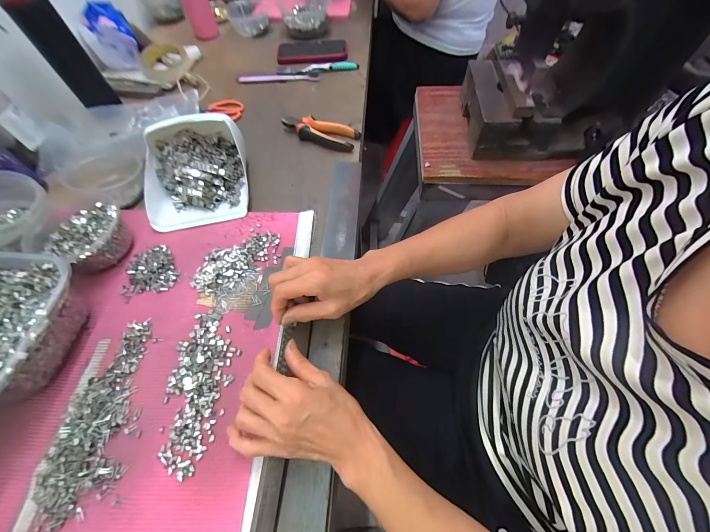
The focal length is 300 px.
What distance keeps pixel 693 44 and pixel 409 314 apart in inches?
22.92

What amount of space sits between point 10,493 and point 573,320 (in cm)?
54.9

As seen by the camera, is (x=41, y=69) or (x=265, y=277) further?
(x=41, y=69)

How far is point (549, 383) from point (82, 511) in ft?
1.48

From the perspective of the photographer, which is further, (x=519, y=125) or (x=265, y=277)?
(x=519, y=125)

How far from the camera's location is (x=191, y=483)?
0.30 m

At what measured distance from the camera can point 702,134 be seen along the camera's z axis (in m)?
0.20

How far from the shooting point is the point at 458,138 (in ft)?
2.00

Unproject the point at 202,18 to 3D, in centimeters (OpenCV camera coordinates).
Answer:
(-40.8, -66.1, 80.8)

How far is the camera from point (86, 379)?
35.3 centimetres

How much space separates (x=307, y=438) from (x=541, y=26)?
1.996ft

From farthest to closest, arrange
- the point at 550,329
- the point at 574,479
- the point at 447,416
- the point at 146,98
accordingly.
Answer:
the point at 146,98 → the point at 447,416 → the point at 550,329 → the point at 574,479

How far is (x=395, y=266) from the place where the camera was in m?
0.36

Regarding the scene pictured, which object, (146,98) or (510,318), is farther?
(146,98)

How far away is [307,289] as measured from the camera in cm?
31.6

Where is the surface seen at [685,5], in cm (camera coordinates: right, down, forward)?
(43.7, -34.5, 40.1)

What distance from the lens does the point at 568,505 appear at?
21.5 cm

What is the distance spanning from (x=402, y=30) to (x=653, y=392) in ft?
3.91

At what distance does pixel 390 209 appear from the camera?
107.8 cm

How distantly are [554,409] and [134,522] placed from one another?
39.3cm

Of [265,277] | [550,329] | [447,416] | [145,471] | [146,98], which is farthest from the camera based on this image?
[146,98]

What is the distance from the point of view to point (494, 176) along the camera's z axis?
561 mm

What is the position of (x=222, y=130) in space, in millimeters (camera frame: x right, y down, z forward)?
(-228, -233, 521)
